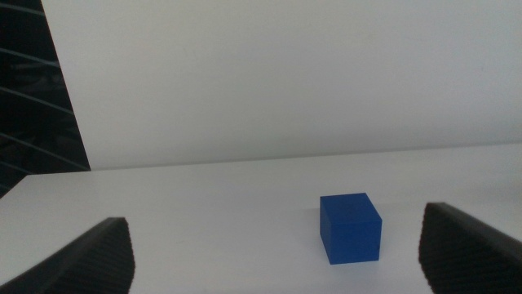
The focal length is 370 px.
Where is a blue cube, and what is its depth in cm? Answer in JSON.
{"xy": [351, 219], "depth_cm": 35.8}
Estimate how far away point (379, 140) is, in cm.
64.1
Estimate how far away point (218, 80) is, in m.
0.583
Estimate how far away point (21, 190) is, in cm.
55.1
